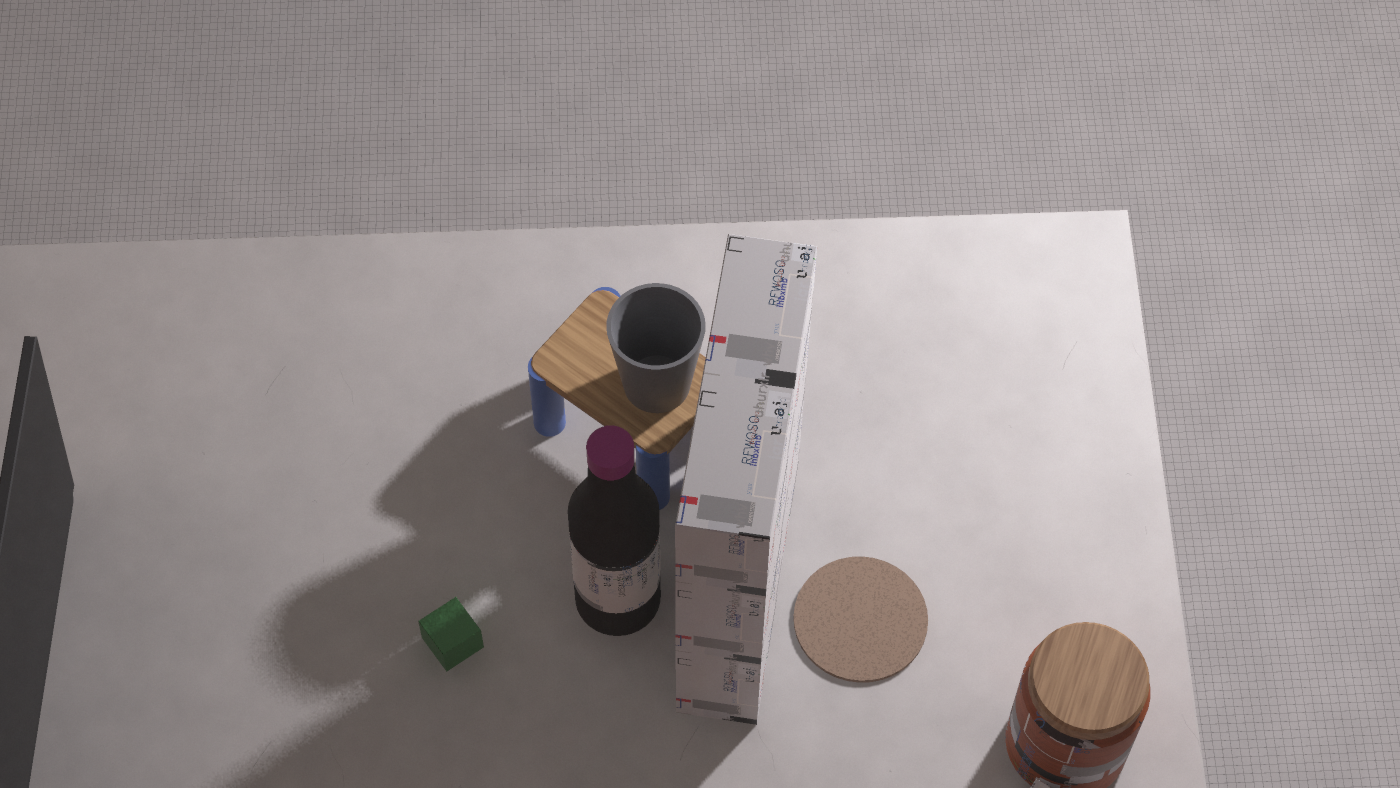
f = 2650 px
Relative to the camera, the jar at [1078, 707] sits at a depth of 5.5 feet.
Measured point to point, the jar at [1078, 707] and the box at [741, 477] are 1.0 feet apart.
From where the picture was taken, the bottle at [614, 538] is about 5.6 feet away.
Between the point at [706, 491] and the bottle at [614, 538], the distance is 0.5 feet.
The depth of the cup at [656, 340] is 6.0 feet.
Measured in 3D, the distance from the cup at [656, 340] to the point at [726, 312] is 0.7 feet.
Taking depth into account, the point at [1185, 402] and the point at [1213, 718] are 1.1 feet apart.
